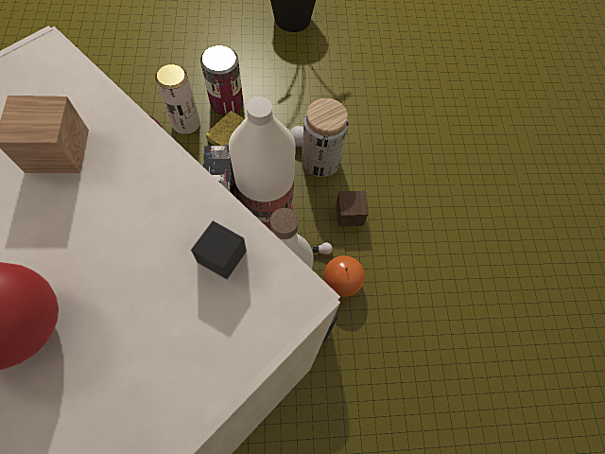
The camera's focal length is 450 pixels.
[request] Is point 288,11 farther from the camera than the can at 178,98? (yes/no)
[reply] yes
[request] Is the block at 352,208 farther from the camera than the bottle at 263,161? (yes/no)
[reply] yes
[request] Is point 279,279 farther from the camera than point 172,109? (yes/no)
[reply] no
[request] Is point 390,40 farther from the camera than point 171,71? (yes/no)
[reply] yes
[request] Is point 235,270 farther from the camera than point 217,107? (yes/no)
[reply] no
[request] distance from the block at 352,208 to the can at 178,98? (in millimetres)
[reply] 353 millimetres
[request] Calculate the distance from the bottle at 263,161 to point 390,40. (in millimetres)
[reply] 610 millimetres
